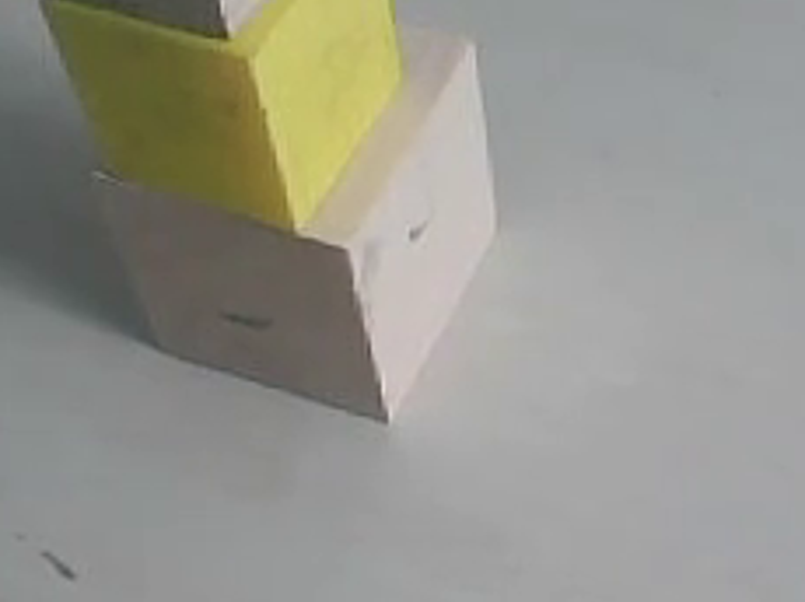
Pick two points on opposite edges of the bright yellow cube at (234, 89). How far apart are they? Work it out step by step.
True span: about 8.2 cm
Endpoints: (100, 137), (397, 32)
Span in the image = sqrt((397 - 100)^2 + (137 - 32)^2) = 315 px
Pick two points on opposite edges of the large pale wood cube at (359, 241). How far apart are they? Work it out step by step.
True span: about 11.4 cm
Endpoints: (154, 339), (492, 178)
Span in the image = sqrt((492 - 154)^2 + (339 - 178)^2) = 374 px
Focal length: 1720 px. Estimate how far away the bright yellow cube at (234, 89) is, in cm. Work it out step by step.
Depth = focal length * true span / span in the image = 1720 * 8.2 / 315 = 44.8 cm
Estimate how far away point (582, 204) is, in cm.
54.9
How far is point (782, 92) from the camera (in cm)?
56.4
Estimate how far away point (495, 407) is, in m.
0.510
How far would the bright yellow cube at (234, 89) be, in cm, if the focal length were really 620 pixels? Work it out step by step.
Depth = focal length * true span / span in the image = 620 * 8.2 / 315 = 16.1 cm
